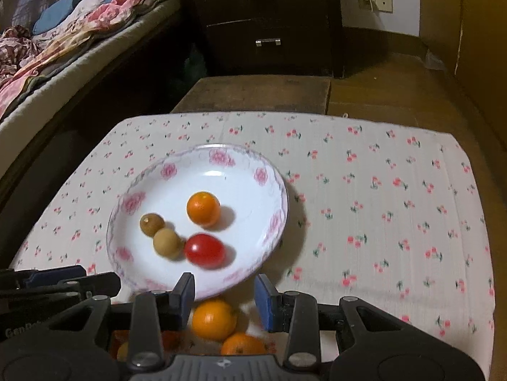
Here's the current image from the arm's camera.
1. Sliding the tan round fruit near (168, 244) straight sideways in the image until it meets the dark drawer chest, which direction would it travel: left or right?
right
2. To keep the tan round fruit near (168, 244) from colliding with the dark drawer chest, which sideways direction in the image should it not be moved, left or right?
right
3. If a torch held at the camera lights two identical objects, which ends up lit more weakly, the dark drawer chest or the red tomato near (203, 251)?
the dark drawer chest
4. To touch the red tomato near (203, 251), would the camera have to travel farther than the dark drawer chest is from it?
no
